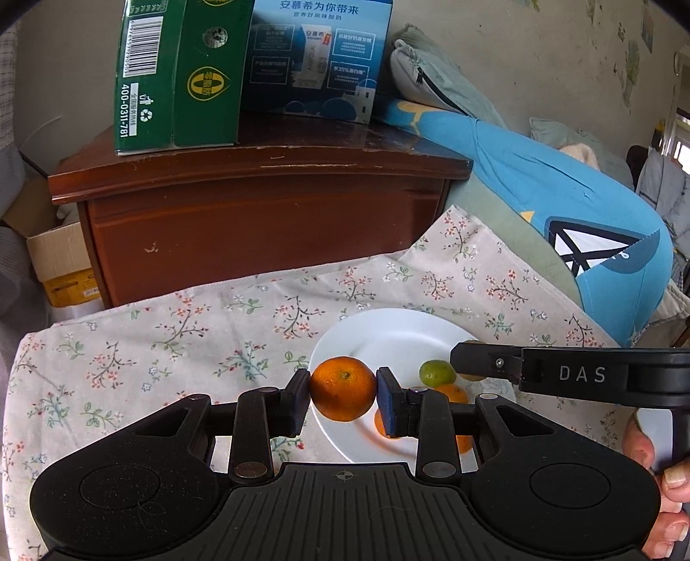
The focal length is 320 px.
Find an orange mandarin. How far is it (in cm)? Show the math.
Position in the image: (343, 389)
Endpoints: (343, 356), (343, 422)
Apparent size = 422 - 356 = 66 px
Real size ≈ 3.1 cm
Distance from the camera = focal length × real size / apparent size = 320 × 3.1 / 66 = 15.0 cm
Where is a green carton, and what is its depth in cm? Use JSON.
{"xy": [177, 78], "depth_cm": 18.9}
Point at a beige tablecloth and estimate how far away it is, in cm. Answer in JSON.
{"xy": [173, 328], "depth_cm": 29.5}
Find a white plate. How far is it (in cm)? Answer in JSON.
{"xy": [388, 332], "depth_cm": 33.7}
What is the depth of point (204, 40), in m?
0.177
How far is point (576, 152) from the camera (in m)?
0.439
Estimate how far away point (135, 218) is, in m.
0.252
